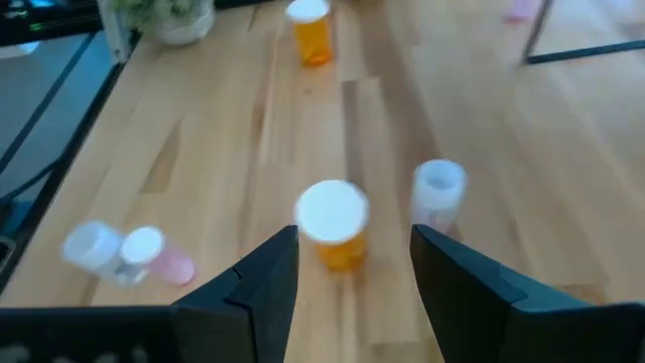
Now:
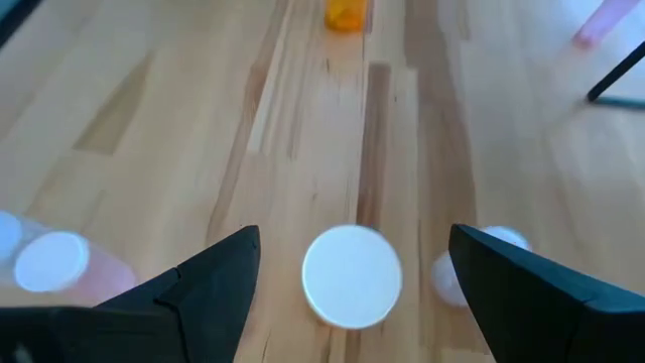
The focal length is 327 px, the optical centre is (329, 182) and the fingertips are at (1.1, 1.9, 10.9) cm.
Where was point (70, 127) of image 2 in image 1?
[135, 179]
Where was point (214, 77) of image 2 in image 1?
[227, 121]
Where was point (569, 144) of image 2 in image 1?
[514, 100]
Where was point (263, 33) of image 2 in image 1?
[258, 83]
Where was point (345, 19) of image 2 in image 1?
[316, 56]
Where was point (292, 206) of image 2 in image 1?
[298, 195]
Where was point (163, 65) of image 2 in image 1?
[190, 122]
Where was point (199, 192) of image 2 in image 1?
[229, 201]
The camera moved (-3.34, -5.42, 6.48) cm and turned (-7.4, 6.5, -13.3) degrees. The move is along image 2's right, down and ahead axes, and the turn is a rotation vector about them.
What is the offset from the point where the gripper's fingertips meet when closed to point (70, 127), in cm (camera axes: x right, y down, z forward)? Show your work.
In image 1: (135, 179)
Lens distortion: small
With the camera's turn undone = (135, 179) rotated by (7.4, -6.5, 13.3) degrees = (89, 81)
Shift in y = 81 − 127 = -46 px
Pixels from centre = 81 − 182 = -101 px
Depth = (focal length × move down − pixels from centre × move ahead) / shift = (327 × (-5.42) − (-101) × 6.48) / (-46) = (-1772.34 − (-654.48)) / (-46) = -1117.86 / (-46) = 24.3 cm
Right of the camera ≈ -19.6 cm
Down from the camera ≈ -4.1 cm
Offset = (right, down, depth) − fingertips = (-19.6, -4.1, 24.3) − (1.1, 1.9, 10.9) = (-20.7, -6.0, 13.4) cm
Between the fingers? no
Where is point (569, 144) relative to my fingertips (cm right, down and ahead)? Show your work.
In image 1: (514, 100)
Lens distortion: small
With the camera's turn undone = (514, 100) rotated by (7.4, -6.5, 13.3) degrees = (491, 100)
Shift in x = 491 − 569 = -78 px
Pixels from centre = 491 − 329 = 162 px
Depth = (focal length × move right − pixels from centre × move ahead) / shift = (327 × (-3.34) − 162 × 6.48) / (-78) = (-1092.18 − 1049.76) / (-78) = -2141.94 / (-78) = 27.5 cm
Right of the camera ≈ 20.5 cm
Down from the camera ≈ -3.2 cm
Offset = (right, down, depth) − fingertips = (20.5, -3.2, 27.5) − (1.1, 1.9, 10.9) = (19.4, -5.1, 16.6) cm
Between the fingers? no
